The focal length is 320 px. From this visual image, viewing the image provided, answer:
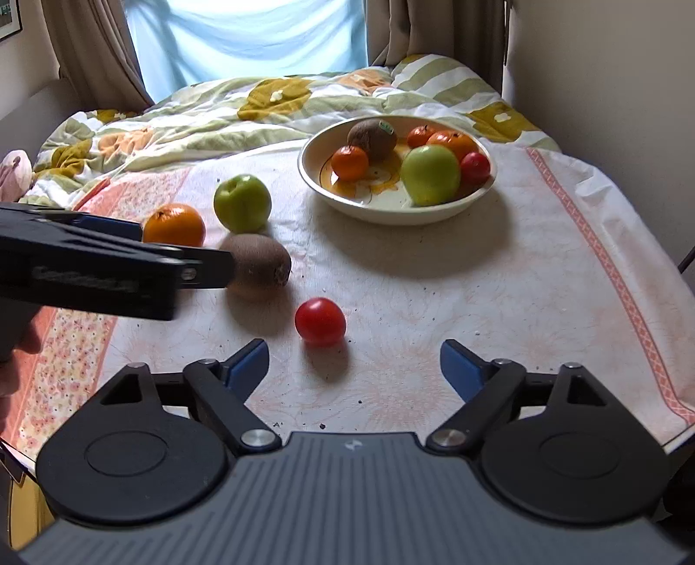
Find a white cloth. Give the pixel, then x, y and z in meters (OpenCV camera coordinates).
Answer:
(499, 283), at (0.116, 0.012, 0.236)

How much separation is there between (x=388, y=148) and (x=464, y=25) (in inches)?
47.22

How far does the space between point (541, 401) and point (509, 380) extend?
0.014 metres

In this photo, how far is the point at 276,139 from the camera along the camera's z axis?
2.590ft

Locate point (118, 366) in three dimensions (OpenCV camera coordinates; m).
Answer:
(-0.185, 0.079, 0.200)

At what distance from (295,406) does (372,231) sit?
0.161 meters

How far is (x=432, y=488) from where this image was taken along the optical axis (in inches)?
1.70

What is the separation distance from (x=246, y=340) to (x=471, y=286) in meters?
0.171

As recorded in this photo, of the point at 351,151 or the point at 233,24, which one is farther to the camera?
the point at 233,24

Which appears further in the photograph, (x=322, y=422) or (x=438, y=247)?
(x=438, y=247)

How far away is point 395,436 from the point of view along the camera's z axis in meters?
0.058

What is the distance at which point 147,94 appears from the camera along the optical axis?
1.219 metres

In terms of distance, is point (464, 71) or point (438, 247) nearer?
point (438, 247)

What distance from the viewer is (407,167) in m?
0.270

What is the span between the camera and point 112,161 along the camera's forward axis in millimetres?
825

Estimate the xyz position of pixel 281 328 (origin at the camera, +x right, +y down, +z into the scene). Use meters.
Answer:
(-0.049, 0.043, 0.222)

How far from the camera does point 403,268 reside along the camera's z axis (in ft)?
0.827

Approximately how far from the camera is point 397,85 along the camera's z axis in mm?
1049
